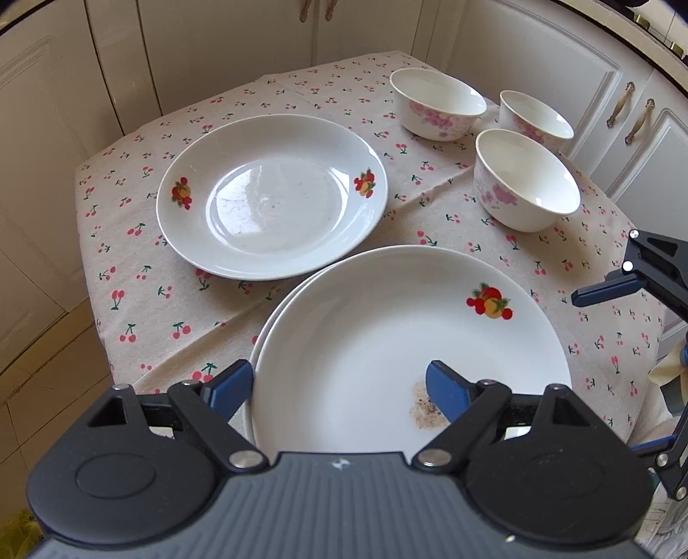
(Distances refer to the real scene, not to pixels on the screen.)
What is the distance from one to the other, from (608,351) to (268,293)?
0.29 meters

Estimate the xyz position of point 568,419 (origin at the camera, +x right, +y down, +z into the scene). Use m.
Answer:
(0.069, 0.040, 0.073)

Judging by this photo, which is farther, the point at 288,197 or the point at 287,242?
the point at 288,197

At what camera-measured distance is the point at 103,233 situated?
0.23 metres

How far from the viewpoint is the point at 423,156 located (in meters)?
0.30

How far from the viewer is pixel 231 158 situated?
0.863 ft

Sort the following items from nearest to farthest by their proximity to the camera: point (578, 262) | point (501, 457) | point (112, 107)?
point (501, 457), point (578, 262), point (112, 107)

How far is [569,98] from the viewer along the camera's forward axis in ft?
1.71

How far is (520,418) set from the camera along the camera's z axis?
0.279 feet

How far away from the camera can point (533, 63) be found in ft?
1.76

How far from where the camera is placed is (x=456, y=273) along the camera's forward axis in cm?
18.4

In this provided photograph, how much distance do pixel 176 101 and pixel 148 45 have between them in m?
0.15

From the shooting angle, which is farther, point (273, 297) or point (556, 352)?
point (273, 297)

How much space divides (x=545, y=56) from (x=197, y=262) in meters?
0.85

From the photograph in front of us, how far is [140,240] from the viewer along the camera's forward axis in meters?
0.23

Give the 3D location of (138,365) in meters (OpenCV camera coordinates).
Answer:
(-0.137, 0.052, 0.182)

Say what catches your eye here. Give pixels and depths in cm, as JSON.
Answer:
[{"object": "table", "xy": [142, 275], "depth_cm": 21.4}, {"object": "brown stain", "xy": [424, 414], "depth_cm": 16.5}]

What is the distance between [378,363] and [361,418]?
0.03 meters
